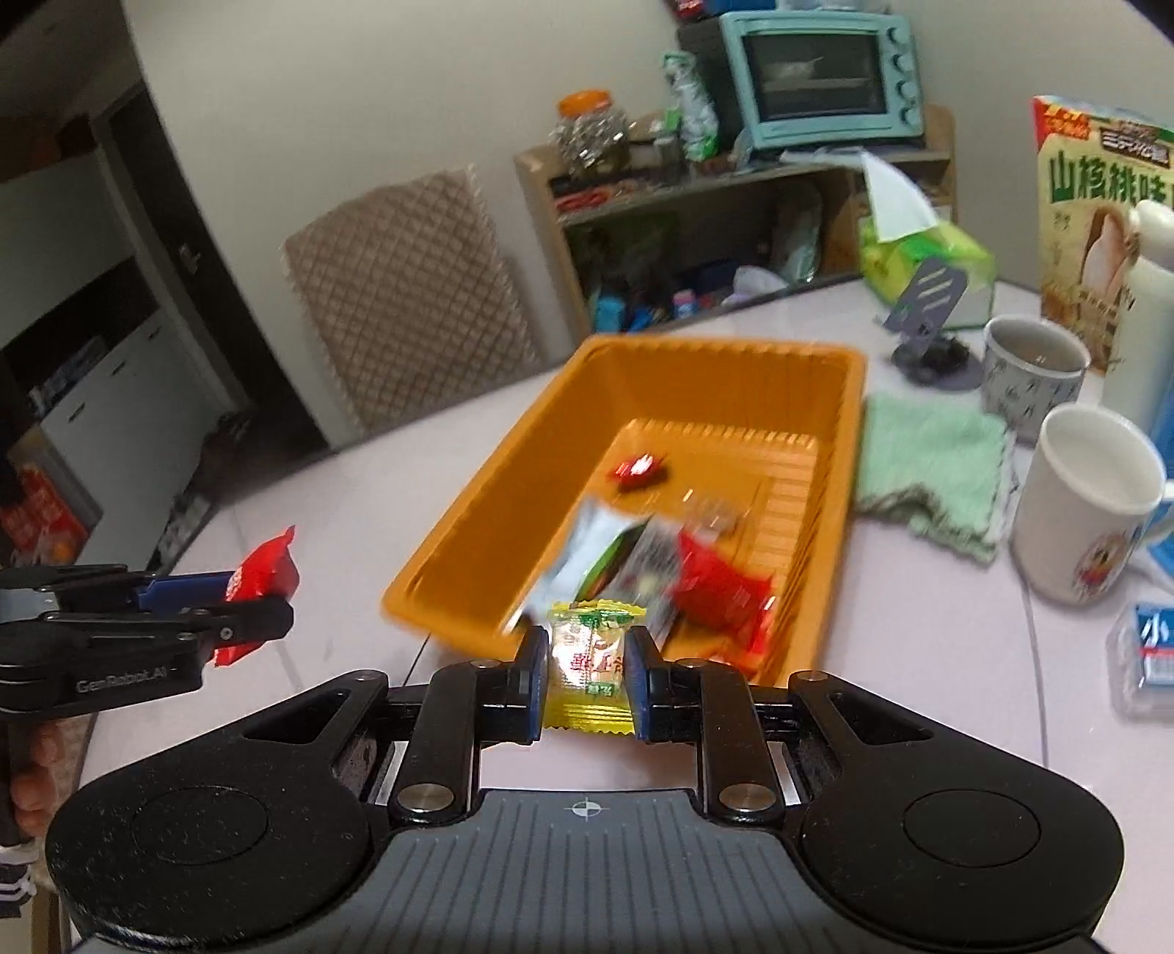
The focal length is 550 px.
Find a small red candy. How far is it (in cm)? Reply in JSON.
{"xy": [646, 468], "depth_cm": 37.0}
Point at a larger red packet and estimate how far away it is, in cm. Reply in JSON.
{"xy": [266, 571], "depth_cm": 20.2}
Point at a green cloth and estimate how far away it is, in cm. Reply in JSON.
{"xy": [935, 461], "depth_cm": 29.0}
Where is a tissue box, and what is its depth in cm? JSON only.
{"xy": [886, 263], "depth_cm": 44.1}
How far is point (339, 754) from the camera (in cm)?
6.3
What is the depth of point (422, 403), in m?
1.141
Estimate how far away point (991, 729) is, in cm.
19.8
